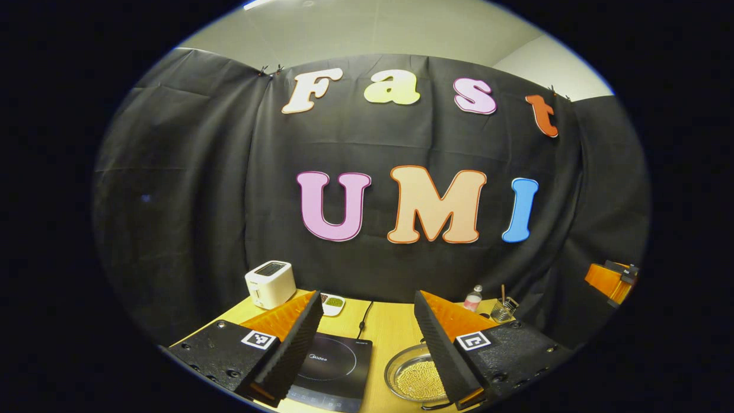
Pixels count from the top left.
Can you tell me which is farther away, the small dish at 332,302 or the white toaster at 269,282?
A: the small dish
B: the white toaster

A

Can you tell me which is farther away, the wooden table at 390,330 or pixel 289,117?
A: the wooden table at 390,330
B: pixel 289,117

B

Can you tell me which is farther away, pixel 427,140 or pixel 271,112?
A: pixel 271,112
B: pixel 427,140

A

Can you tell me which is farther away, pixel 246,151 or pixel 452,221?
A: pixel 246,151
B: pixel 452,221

A

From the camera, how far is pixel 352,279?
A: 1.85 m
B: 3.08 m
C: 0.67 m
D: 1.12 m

C

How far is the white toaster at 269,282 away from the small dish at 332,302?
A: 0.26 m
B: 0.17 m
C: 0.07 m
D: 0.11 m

A

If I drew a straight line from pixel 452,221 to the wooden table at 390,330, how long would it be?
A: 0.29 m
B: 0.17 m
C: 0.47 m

C

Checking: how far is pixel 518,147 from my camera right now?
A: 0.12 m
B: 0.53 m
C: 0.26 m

B

